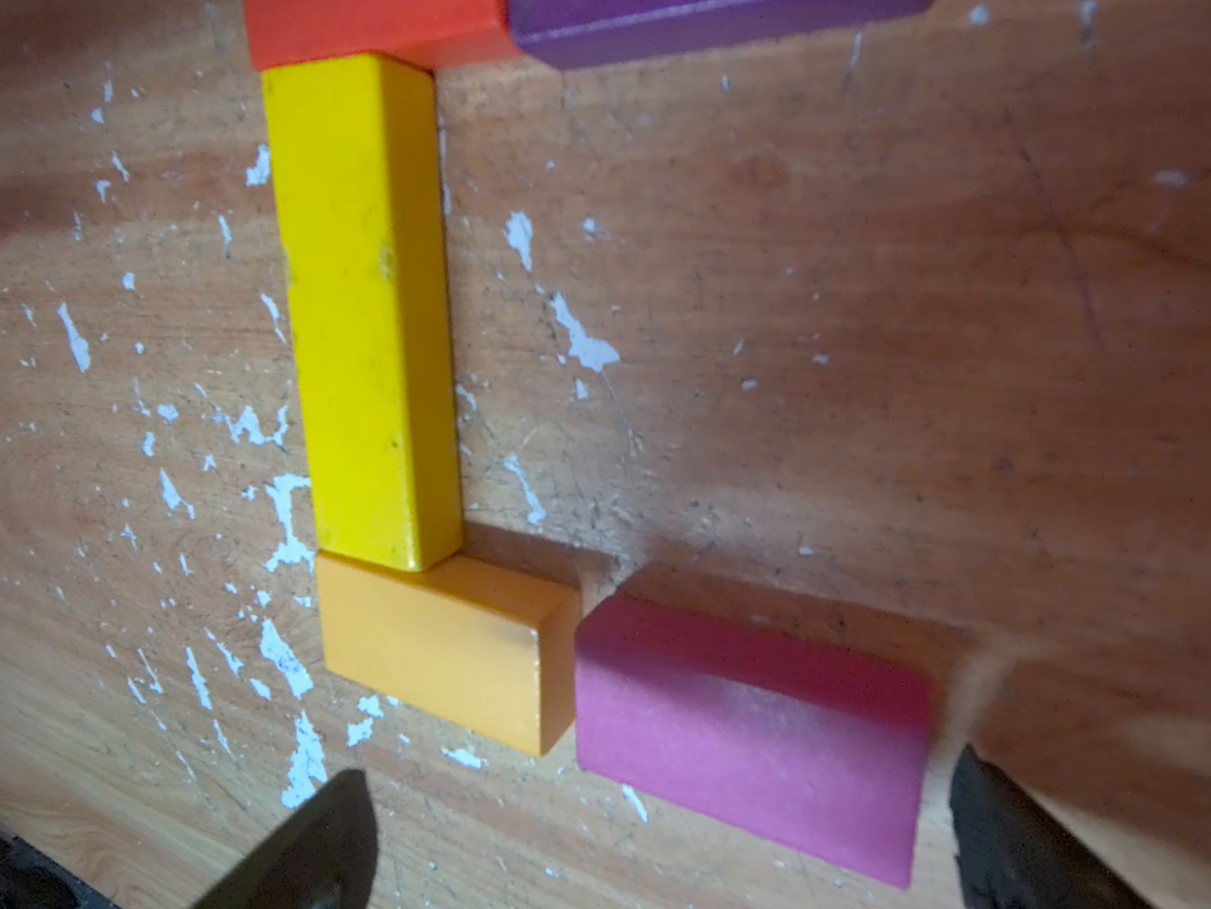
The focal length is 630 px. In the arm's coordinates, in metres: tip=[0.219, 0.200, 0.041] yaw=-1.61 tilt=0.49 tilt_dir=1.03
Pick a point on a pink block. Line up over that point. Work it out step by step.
Pink block: at (767, 730)
Going straight down, the gripper lands at: (701, 745)
Gap right in the picture: about 0.011 m
Gap up in the picture: about 0.005 m
Picture right, in the arm's axes = (cos(yaw), sin(yaw)) = (cos(-1.61), sin(-1.61)) = (-0.039, -0.999)
Picture up, in the arm's axes = (-sin(yaw), cos(yaw)) = (0.999, -0.039)
Move = gap right * picture right + gap up * picture up = 0.011 * (-0.039, -0.999) + 0.005 * (0.999, -0.039) = (0.005, -0.011) m
Target = tip + move = (0.219, 0.200) + (0.005, -0.011) = (0.224, 0.189) m
Length of the move = sqrt(0.005^2 + (-0.011)^2) = 0.012 m
Lined up before moving (within 0.02 m)? 0.012 < 0.02, so yes
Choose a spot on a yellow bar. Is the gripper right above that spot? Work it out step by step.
Yellow bar: at (351, 110)
Going straight down, the gripper lands at: (701, 745)
Gap right in the picture: about -0.069 m
Gap up in the picture: about 0.098 m
Picture right, in the arm's axes = (cos(yaw), sin(yaw)) = (cos(-1.61), sin(-1.61)) = (-0.039, -0.999)
Picture up, in the arm's axes = (-sin(yaw), cos(yaw)) = (0.999, -0.039)
Move = gap right * picture right + gap up * picture up = -0.069 * (-0.039, -0.999) + 0.098 * (0.999, -0.039) = (0.101, 0.065) m
Target = tip + move = (0.219, 0.200) + (0.101, 0.065) = (0.320, 0.265) m
Length of the move = sqrt(0.101^2 + 0.065^2) = 0.120 m
Lined up (within 0.02 m)? 0.120 >= 0.02, so no
